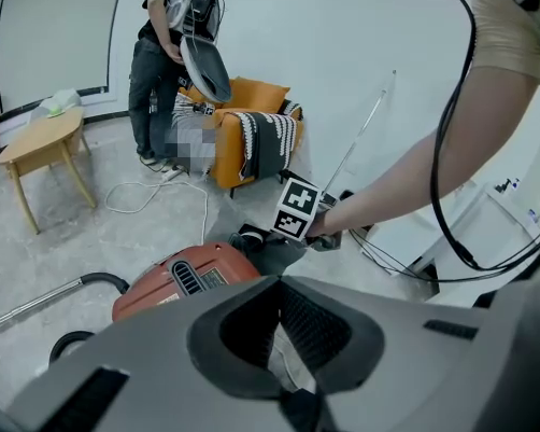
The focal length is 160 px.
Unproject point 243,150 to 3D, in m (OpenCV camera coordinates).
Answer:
(-0.134, -0.327, 0.767)

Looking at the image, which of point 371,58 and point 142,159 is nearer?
point 371,58

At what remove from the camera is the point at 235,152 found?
2.480 ft

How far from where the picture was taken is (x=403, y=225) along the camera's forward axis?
2.429 feet

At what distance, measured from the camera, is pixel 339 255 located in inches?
37.21

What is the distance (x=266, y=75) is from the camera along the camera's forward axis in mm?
1102

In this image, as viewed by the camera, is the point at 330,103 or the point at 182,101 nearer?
the point at 330,103

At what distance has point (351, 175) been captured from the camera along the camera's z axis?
43.06 inches

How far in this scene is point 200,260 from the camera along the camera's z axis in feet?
0.889

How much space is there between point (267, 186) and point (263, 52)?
120.4 cm

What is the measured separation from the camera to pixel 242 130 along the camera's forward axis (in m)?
0.688

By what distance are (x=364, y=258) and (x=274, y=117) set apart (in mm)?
1035

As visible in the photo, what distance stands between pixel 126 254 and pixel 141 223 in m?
0.198

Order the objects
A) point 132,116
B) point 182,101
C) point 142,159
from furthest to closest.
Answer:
point 182,101 → point 142,159 → point 132,116

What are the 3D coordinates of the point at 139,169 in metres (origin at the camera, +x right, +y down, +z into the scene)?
(-1.017, -0.335, 1.037)

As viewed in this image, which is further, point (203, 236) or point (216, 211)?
point (216, 211)

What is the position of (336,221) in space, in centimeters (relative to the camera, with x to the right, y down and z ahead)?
(12.4, 1.2, 29.4)

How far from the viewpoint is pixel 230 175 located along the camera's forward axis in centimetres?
84.6

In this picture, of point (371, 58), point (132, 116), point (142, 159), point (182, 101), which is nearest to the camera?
point (371, 58)

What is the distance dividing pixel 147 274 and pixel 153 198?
837mm

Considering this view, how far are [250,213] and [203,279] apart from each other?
0.792 meters

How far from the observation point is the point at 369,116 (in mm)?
752

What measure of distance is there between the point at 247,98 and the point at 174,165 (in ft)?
2.470
